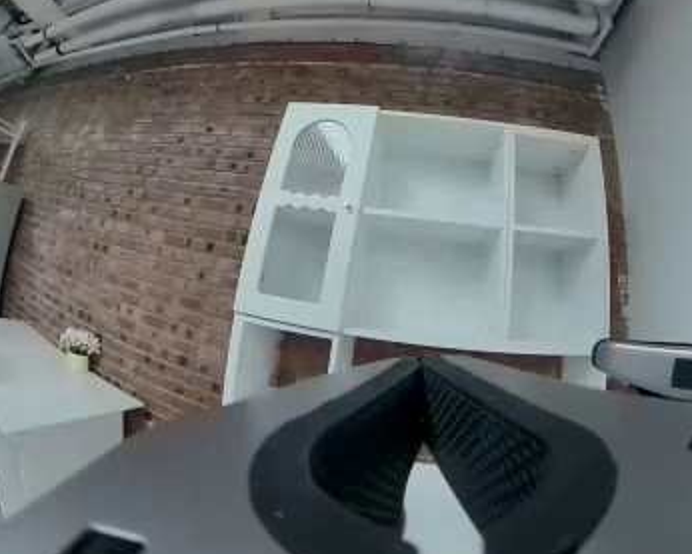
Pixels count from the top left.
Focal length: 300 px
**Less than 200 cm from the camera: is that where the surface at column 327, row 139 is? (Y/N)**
Y

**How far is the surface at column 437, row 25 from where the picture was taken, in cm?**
about 93.6 cm

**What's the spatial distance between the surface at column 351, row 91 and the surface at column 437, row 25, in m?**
about 0.480 m

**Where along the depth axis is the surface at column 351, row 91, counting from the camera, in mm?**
about 1143 mm

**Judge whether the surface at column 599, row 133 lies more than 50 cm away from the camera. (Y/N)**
Y

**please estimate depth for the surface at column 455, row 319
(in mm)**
about 930 mm

